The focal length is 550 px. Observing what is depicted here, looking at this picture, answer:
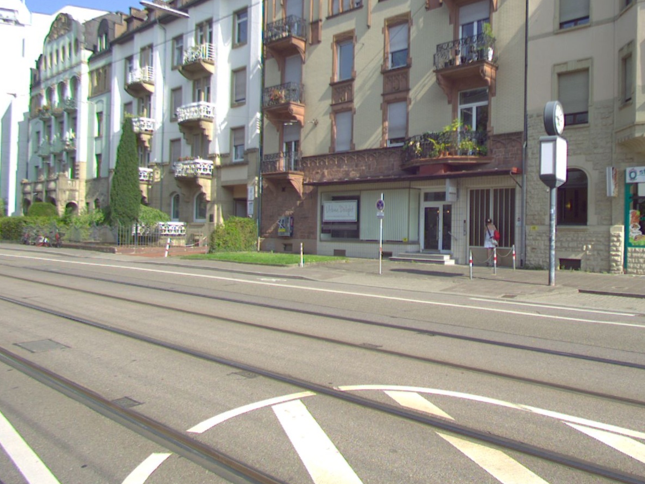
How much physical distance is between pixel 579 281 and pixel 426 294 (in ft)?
16.1

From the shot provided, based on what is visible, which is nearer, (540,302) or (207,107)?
(540,302)

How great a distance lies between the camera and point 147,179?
40503 mm

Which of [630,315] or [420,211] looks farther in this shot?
[420,211]

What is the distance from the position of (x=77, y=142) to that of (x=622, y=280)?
46618mm

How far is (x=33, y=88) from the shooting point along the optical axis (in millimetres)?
60649

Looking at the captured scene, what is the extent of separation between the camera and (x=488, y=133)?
68.4ft

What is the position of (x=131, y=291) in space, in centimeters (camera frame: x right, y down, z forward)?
(-433, 109, 1333)

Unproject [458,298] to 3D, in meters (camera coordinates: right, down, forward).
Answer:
(3.55, 1.43, 13.96)

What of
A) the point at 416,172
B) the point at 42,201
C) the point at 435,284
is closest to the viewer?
the point at 435,284

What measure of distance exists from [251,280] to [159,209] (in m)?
24.2

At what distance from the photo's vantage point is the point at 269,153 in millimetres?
31178

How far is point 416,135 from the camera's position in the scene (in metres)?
23.5

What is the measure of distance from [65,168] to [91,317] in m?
47.3

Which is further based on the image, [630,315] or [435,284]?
[435,284]

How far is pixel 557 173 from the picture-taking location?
14.4 m

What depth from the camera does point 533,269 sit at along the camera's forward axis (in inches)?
762

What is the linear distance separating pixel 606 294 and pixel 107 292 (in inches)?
476

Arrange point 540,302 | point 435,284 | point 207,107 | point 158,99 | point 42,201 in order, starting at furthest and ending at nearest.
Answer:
point 42,201, point 158,99, point 207,107, point 435,284, point 540,302

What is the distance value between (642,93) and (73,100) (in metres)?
49.0

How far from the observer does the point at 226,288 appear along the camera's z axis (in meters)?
14.6

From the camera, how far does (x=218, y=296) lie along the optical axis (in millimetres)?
12568

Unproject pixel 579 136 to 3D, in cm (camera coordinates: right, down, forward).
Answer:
(904, -362, 1812)
